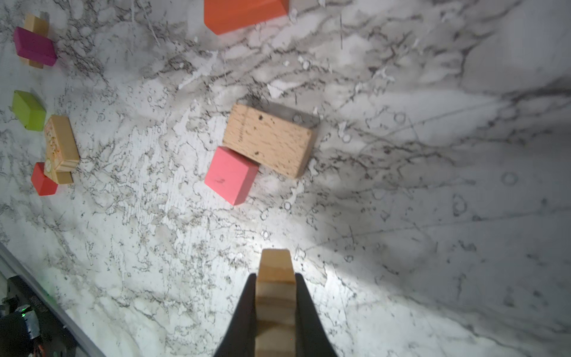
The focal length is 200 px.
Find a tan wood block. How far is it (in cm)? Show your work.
Pixel: (268, 139)
Edge pixels: (259, 162), (276, 117)
Size in pixels = √((276 - 259)² + (162 - 117)²) = 48 px
True size ≈ 2.9 cm
Distance = focal length × true size / size in pixels = 200 × 2.9 / 48 = 12.1 cm
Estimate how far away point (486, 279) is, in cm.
9.6
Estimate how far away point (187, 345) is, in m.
0.179
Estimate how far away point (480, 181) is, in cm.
9.6
